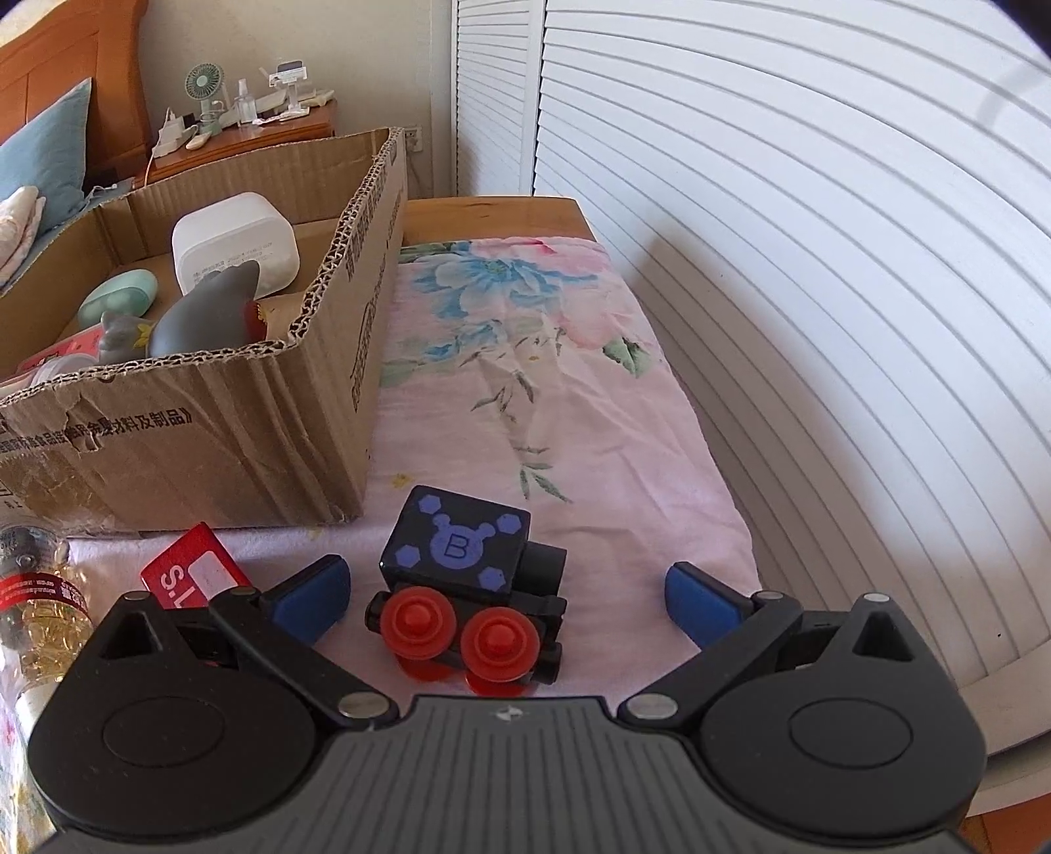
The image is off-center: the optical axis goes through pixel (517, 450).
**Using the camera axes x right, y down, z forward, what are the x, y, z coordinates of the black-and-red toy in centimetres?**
-0.9, 3.9, 12.2

